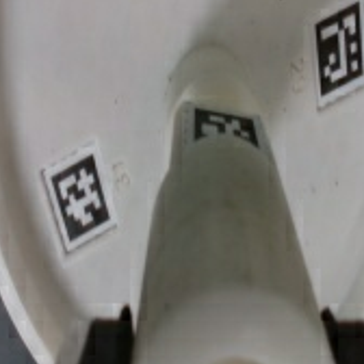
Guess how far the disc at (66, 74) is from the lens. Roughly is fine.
17 cm.
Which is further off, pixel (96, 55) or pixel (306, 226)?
Pixel (306, 226).
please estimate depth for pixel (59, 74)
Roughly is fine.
17 cm.
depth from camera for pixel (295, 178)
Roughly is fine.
19 cm.
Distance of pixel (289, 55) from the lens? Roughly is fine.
17 cm.
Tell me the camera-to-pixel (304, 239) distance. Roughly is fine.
20 cm.
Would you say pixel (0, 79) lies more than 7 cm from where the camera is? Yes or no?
Yes.
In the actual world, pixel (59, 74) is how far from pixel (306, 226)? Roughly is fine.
14 cm.
